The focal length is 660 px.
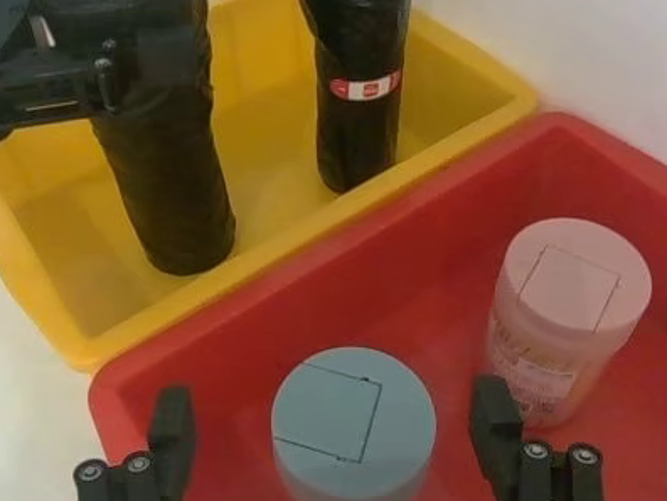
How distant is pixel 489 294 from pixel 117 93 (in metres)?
0.193

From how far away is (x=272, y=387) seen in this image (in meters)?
0.286

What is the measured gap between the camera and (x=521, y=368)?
247 millimetres

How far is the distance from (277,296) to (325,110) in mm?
117

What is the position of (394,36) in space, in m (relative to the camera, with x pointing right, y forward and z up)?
(0.027, 0.290, 0.093)

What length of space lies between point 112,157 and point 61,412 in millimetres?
117

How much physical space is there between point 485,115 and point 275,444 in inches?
8.21

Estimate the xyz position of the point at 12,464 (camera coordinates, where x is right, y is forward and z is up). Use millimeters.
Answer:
(-138, 276, -92)

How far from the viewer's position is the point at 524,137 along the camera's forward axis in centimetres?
29.6

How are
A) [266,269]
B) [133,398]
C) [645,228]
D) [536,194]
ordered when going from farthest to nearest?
[536,194] → [645,228] → [266,269] → [133,398]

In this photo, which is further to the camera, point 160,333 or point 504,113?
point 504,113

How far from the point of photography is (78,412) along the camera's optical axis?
11.38 inches

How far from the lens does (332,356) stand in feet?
0.684

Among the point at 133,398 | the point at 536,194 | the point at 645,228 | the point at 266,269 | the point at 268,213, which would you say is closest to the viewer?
the point at 133,398

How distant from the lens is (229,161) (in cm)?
38.4

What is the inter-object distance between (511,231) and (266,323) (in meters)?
0.144

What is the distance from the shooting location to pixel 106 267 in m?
0.339

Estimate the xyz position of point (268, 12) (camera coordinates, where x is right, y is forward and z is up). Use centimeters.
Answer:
(-3.8, 38.7, 13.9)

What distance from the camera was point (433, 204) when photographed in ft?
0.907

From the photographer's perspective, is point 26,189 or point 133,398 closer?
point 133,398

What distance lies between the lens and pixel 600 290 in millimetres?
226

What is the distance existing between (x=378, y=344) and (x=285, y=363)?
4.7 centimetres

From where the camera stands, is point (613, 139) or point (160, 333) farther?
point (613, 139)
